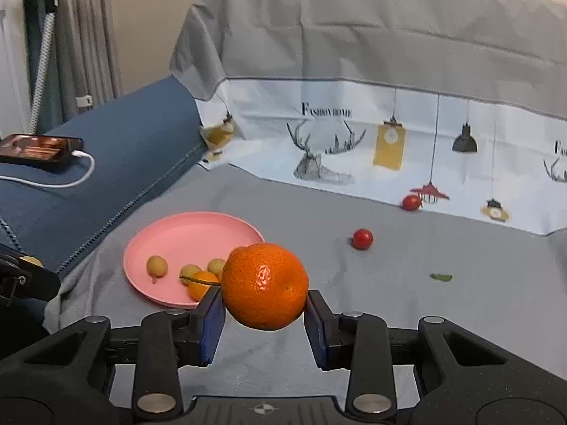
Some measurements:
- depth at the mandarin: 13.0 cm
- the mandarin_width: 3.3 cm
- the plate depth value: 54.8 cm
